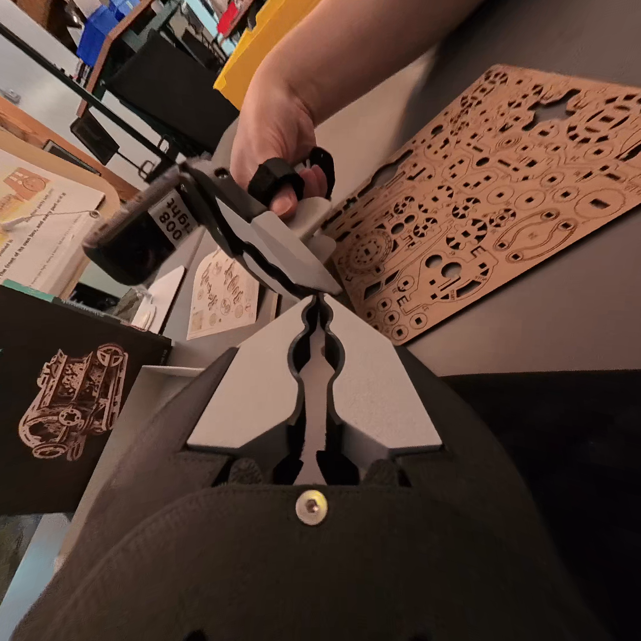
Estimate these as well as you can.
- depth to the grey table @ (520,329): 0.126 m
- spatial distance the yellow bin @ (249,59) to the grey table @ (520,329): 0.574 m
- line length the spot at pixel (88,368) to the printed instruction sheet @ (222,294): 0.161 m
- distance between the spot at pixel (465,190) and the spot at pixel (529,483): 0.165 m
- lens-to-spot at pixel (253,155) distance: 0.193 m
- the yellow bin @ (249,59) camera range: 0.440 m
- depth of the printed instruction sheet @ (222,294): 0.320 m
